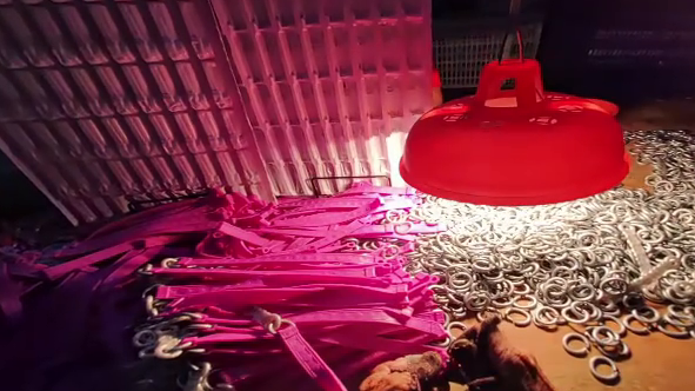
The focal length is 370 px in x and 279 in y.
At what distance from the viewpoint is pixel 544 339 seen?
398 millimetres

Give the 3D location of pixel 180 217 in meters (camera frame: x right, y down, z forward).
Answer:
(-0.288, 0.053, 0.672)

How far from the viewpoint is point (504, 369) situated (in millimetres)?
263

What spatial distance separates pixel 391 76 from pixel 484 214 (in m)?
0.319

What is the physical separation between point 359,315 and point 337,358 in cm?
7.2

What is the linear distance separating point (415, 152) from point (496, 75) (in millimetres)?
138

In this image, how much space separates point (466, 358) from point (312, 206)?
419mm

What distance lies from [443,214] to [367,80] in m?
0.299

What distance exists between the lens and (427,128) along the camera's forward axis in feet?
1.406

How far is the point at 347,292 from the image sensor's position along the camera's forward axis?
420 millimetres

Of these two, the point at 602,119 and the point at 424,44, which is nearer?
the point at 602,119

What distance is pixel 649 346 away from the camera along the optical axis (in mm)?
368

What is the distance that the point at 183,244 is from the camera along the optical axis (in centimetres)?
64.6

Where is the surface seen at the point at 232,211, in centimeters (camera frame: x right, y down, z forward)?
(-20.2, 3.8, 67.9)

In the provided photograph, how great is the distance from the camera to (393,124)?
0.601 meters

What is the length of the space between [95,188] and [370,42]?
556mm

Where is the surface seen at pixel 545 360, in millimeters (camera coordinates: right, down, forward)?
(220, 244, 376)

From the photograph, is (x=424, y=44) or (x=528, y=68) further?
(x=424, y=44)

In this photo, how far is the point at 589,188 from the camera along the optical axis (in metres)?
0.343

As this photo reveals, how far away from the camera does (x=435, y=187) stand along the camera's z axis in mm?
398
